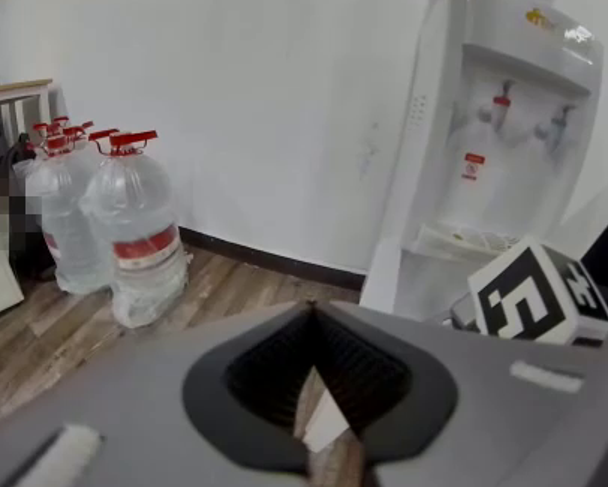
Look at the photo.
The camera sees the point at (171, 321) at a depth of 624 mm.
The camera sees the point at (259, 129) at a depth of 586 mm.
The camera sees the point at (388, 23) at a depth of 358 mm.
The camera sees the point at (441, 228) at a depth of 347 mm.
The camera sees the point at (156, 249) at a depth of 582 mm.
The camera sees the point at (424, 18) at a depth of 313 mm.
